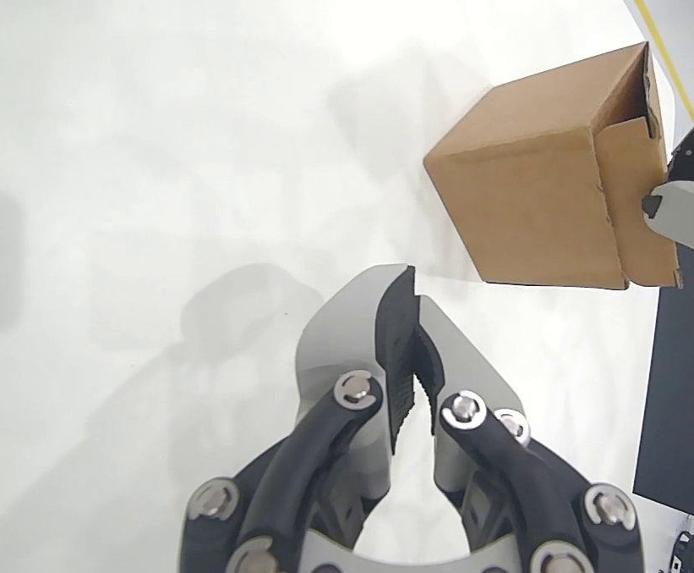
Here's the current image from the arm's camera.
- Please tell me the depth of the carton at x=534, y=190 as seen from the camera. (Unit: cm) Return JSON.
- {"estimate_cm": 16.0}
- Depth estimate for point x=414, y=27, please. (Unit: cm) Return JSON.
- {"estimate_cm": 18.5}
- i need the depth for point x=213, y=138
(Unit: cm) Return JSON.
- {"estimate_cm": 13.5}
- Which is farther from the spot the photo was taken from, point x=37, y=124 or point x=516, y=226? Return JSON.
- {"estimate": "point x=516, y=226"}
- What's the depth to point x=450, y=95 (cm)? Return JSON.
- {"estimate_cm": 20.2}
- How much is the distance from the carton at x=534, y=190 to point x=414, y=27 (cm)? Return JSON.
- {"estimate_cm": 9.5}
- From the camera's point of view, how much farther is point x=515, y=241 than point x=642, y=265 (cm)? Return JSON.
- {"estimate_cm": 3.4}
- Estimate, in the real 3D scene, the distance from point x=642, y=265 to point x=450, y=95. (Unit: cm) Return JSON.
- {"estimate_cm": 12.3}
